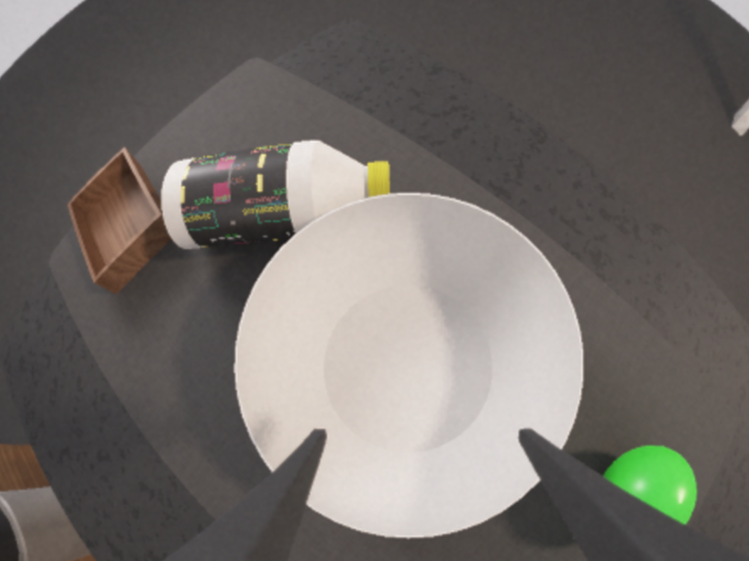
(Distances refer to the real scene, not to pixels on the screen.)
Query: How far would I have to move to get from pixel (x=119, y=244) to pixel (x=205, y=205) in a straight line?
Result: 5 inches
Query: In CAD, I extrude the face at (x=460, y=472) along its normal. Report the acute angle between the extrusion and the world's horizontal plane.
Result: 47°
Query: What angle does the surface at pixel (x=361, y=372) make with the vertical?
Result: 90°
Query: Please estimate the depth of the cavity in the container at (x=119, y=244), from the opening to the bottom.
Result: 1 inch
